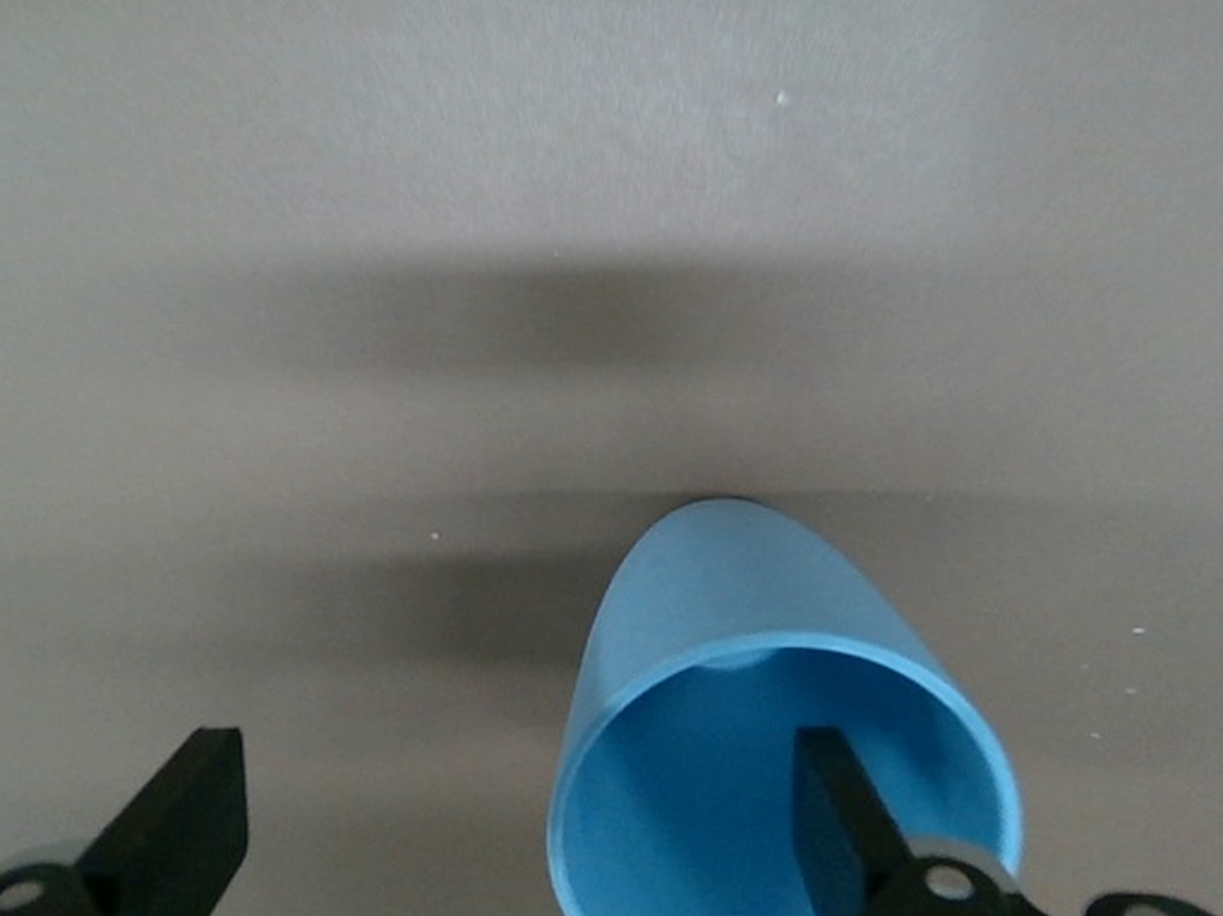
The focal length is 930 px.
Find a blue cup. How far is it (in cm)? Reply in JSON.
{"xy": [734, 636], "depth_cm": 16.0}
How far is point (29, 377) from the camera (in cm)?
25.6
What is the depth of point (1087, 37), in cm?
22.8
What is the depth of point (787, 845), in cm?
20.9
